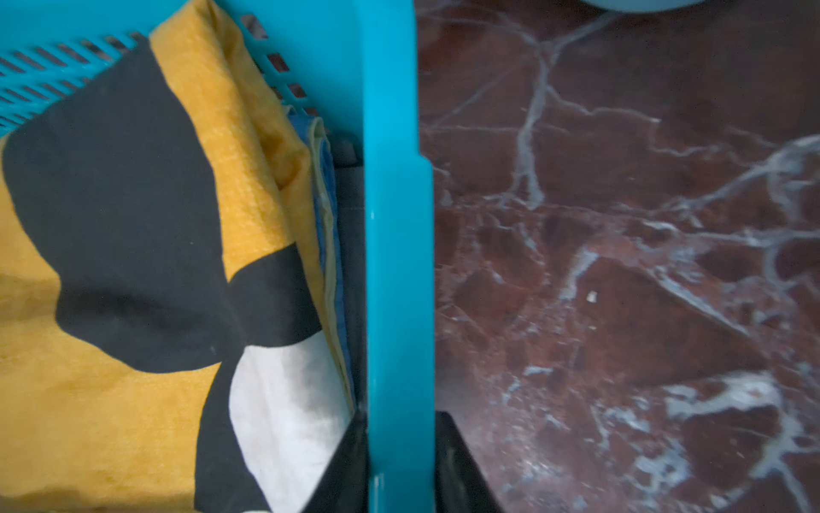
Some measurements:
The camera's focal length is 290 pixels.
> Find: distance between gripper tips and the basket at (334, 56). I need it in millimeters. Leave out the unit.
125
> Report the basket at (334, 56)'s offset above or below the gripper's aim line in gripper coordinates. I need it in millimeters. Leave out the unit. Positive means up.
103
